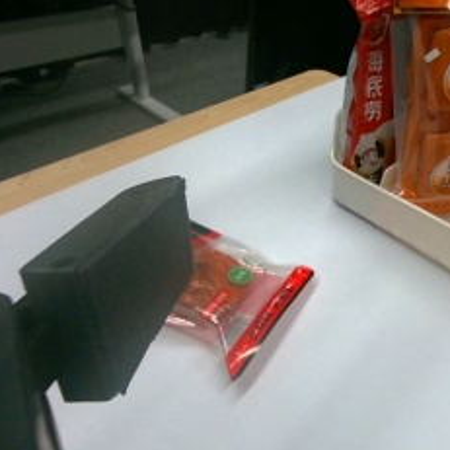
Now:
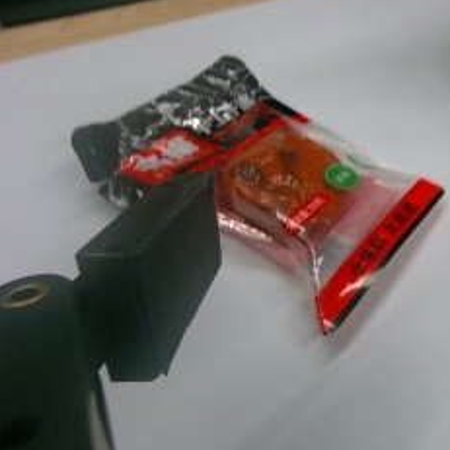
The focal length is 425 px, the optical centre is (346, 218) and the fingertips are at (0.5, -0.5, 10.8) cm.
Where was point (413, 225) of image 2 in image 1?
[291, 300]
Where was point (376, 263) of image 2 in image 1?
[265, 330]
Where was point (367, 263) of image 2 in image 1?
[259, 331]
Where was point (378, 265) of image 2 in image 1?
[266, 331]
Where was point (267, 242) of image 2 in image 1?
[192, 327]
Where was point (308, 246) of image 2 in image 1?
[218, 326]
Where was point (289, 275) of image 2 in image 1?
[209, 347]
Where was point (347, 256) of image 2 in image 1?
[247, 327]
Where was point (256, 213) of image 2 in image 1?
[183, 309]
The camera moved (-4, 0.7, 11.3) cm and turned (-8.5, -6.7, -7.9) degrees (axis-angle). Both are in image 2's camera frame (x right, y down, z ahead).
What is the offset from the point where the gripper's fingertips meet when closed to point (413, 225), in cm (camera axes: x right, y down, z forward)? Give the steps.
In image 1: (291, 300)
Lens distortion: small
Without the rotation = (291, 300) rotated by (8.5, 6.7, 7.9) degrees = (335, 231)
Disparity in x = 335 - 413 = -78 px
Pixels from centre = 335 - 346 = -11 px
Depth = (focal length * move right - pixels from centre * move ahead) / disparity = (425 * (-4) - (-11) * 11.3) / (-78) = (-1700 - (-124.3)) / (-78) = -1575.7 / (-78) = 20.2 cm
Right of the camera = (x - centre x) * depth / focal length = (413 - 346) * 20.2 / 425 = 3.2 cm
Down from the camera = (y - centre y) * depth / focal length = (225 - 218) * 20.2 / 425 = 0.3 cm
Offset = (right, down, depth) - fingertips = (3.2, 0.3, 20.2) - (0.5, -0.5, 10.8) = (2.7, 0.8, 9.4) cm
Would closing now pinch that exact spot? no
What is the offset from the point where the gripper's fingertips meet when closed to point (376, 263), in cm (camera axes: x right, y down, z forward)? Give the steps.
In image 1: (265, 330)
Lens distortion: small
Without the rotation = (265, 330) rotated by (8.5, 6.7, 7.9) degrees = (307, 255)
Disparity in x = 307 - 376 = -69 px
Pixels from centre = 307 - 346 = -39 px
Depth = (focal length * move right - pixels from centre * move ahead) / disparity = (425 * (-4) - (-39) * 11.3) / (-69) = (-1700 - (-440.7)) / (-69) = -1259.3 / (-69) = 18.3 cm
Right of the camera = (x - centre x) * depth / focal length = (376 - 346) * 18.3 / 425 = 1.3 cm
Down from the camera = (y - centre y) * depth / focal length = (263 - 218) * 18.3 / 425 = 1.9 cm
Offset = (right, down, depth) - fingertips = (1.3, 1.9, 18.3) - (0.5, -0.5, 10.8) = (0.8, 2.4, 7.5) cm
Would closing now pinch that exact spot? no
